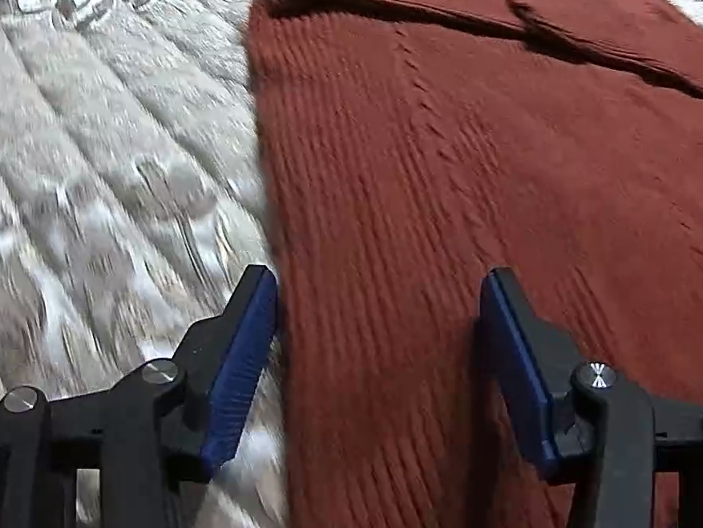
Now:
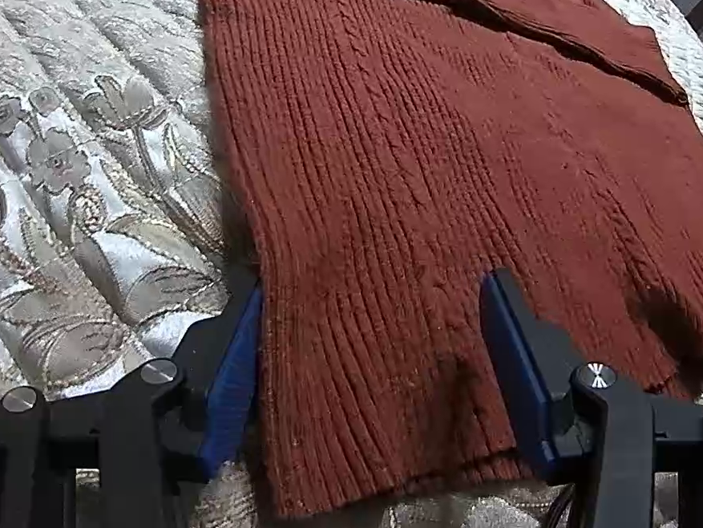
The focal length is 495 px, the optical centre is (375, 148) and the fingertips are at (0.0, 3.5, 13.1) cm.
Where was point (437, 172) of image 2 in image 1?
[519, 248]
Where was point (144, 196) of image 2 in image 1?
[195, 300]
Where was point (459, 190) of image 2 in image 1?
[544, 267]
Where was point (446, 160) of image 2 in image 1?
[529, 232]
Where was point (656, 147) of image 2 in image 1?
out of view
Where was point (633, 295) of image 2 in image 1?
out of view
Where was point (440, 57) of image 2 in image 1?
[517, 104]
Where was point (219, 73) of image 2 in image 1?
[272, 149]
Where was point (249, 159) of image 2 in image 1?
[308, 252]
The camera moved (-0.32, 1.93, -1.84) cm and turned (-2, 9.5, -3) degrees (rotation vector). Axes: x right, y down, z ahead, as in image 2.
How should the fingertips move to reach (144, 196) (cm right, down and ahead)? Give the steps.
Same point in image 1: (195, 300)
Lens distortion: too large to triangulate
Estimated depth ≈ 13.0 cm
Right of the camera ≈ -6.6 cm
Down from the camera ≈ 1.4 cm
Offset = (right, down, depth) - fingertips = (-6.6, 1.4, 13.0) - (0.0, 3.5, 13.1) = (-6.6, -2.1, -0.1) cm
Is that point where the fingertips would close? no
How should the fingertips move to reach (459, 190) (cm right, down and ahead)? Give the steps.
Same point in image 1: (544, 267)
Lens distortion: too large to triangulate
Estimated depth ≈ 16.3 cm
Right of the camera = (x - centre x) × depth / focal length = (459 - 375) × 16.3 / 495 = 2.8 cm
Down from the camera = (y - centre y) × depth / focal length = (190 - 148) × 16.3 / 495 = 1.4 cm
Offset = (right, down, depth) - fingertips = (2.8, 1.4, 16.3) - (0.0, 3.5, 13.1) = (2.8, -2.1, 3.2) cm
Is that point where the fingertips would close? no
